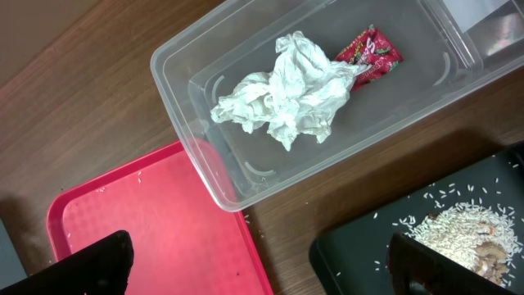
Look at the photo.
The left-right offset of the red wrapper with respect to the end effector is 12.7 cm to the right.
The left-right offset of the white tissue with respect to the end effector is 3.7 cm to the right.
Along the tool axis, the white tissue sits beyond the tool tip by 22.9 cm.
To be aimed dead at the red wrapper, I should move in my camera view up.
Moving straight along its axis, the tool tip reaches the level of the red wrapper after 25.5 cm.
